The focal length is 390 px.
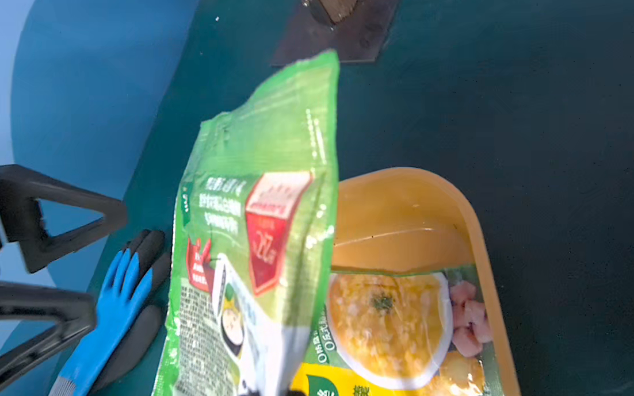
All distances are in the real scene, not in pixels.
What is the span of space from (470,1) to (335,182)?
34.3cm

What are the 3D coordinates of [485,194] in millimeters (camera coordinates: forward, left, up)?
(298, -116, 2)

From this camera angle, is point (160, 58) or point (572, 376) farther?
point (160, 58)

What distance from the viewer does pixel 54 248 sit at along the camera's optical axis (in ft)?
0.742

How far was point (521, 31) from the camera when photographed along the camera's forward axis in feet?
1.095

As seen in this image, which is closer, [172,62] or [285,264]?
[285,264]

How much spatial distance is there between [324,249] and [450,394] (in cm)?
19.4

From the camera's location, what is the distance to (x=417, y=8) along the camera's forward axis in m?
0.397

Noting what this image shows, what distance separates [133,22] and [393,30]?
0.439m

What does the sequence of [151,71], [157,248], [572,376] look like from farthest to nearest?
[151,71] > [157,248] > [572,376]

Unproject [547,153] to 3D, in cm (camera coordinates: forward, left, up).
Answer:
(28.8, -15.0, 2.7)

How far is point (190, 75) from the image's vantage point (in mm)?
593

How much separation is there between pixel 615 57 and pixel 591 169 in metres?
0.077

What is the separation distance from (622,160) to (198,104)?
1.524 ft

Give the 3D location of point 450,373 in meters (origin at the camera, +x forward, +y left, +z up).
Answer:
(0.242, -0.076, -0.097)

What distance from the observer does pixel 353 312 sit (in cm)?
29.6

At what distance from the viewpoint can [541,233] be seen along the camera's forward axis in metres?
0.271

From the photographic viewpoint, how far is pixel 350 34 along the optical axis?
425mm

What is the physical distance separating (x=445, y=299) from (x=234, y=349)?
0.620 feet

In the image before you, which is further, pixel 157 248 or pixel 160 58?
pixel 160 58

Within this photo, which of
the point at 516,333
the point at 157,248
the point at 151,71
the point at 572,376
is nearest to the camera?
the point at 572,376

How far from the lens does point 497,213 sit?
0.288 metres

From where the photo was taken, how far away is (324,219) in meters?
0.089
